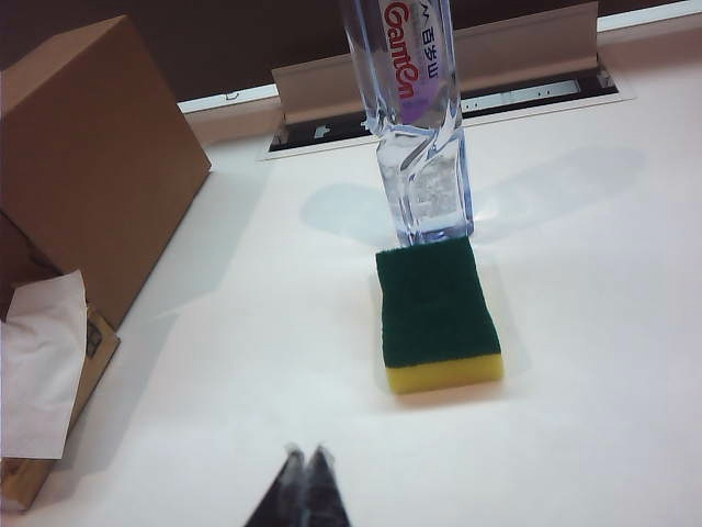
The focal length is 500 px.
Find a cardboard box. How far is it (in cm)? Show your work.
Location: (105, 165)
Opposite edges: (104, 21), (104, 367)
Size in pixels = 367 - 21 = 346 px
True size ≈ 30.8 cm
Depth = focal length × true size / size in pixels = 500 × 30.8 / 346 = 44.5 cm
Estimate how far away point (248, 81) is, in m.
0.646
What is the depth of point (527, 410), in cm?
28.5
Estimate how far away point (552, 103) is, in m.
0.504
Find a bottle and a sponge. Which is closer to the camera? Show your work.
Bottle: at (400, 41), depth ≈ 27.2 cm
Sponge: at (440, 335), depth ≈ 30.3 cm
Depths: 27.2 < 30.3
Closer: bottle
